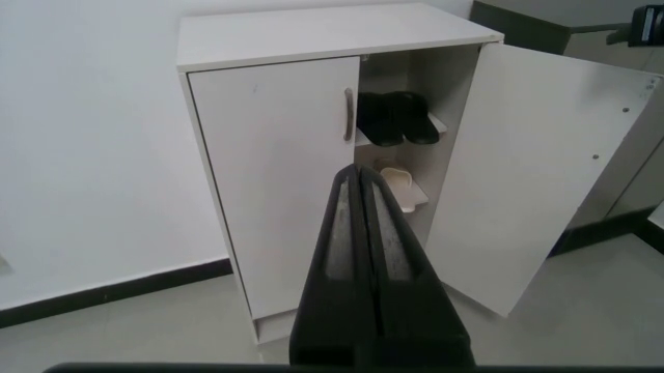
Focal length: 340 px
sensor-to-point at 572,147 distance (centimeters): 52
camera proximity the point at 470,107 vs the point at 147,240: point at 470,107
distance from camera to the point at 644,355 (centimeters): 89
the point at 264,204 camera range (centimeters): 57
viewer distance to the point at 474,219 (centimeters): 70
